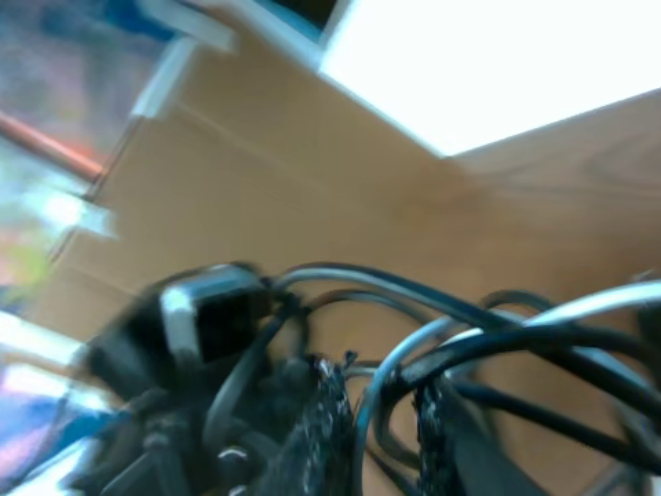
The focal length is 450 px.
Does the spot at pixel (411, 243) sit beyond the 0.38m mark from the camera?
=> Yes
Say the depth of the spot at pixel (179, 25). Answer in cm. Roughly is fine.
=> 91cm
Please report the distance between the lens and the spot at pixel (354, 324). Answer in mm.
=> 1004mm
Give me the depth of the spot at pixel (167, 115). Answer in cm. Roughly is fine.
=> 92cm
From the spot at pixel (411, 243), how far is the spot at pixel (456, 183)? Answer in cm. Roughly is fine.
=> 16cm
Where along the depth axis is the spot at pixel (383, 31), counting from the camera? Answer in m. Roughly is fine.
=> 0.75m
